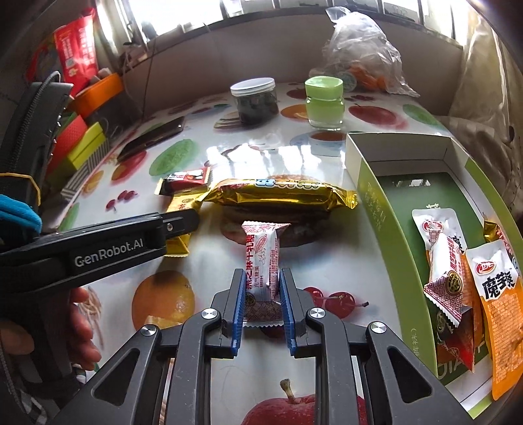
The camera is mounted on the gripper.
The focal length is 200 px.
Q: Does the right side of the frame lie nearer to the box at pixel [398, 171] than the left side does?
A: yes
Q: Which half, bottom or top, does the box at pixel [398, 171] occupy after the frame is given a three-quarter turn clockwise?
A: top
